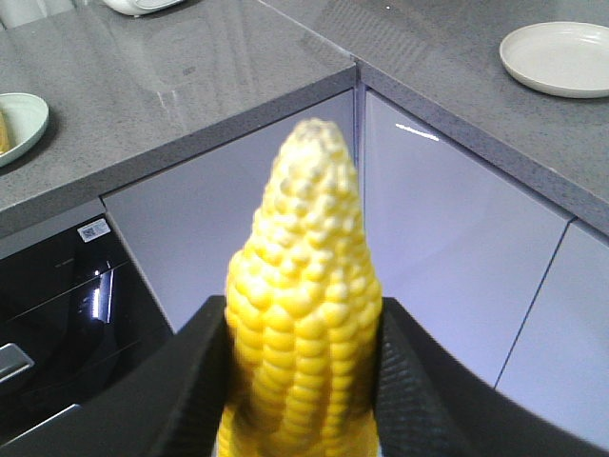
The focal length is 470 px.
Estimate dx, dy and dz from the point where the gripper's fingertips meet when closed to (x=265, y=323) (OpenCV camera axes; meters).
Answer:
(-0.008, -0.007, -0.022)

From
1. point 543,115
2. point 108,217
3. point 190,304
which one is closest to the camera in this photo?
point 543,115

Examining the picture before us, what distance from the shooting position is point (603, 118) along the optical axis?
605mm

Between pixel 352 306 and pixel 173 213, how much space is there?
70.5cm

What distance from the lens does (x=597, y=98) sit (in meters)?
0.635

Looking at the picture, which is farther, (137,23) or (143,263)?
(137,23)

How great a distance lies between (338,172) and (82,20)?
112.1 cm

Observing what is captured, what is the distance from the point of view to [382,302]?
11.2 centimetres

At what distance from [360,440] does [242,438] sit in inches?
1.11

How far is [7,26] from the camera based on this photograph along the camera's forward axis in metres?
1.035

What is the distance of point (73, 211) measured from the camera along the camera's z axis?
0.668 m

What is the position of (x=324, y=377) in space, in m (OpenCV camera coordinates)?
(0.005, 0.036, 0.102)

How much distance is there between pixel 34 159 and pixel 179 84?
0.820ft

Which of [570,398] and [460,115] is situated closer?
[460,115]

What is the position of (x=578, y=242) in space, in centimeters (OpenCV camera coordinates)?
(33.2, 3.6, 57.5)

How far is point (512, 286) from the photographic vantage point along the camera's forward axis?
2.357ft

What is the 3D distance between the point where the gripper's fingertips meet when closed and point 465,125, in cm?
57.9

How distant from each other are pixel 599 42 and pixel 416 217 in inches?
15.29

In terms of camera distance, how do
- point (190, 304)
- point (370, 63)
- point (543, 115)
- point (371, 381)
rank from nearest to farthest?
point (371, 381) → point (543, 115) → point (370, 63) → point (190, 304)

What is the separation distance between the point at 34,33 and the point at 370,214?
31.76 inches

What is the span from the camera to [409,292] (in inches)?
40.84

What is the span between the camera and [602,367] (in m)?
0.635

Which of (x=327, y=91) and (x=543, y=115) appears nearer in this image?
(x=543, y=115)

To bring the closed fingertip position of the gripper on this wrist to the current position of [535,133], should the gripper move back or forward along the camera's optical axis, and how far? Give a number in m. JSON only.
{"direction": "forward", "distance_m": 0.478}

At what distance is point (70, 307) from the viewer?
77.6 centimetres

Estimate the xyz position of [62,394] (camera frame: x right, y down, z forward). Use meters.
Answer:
(-0.453, 0.342, 0.888)

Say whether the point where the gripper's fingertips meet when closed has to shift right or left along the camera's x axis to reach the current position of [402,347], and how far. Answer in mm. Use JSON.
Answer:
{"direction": "right", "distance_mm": 19}
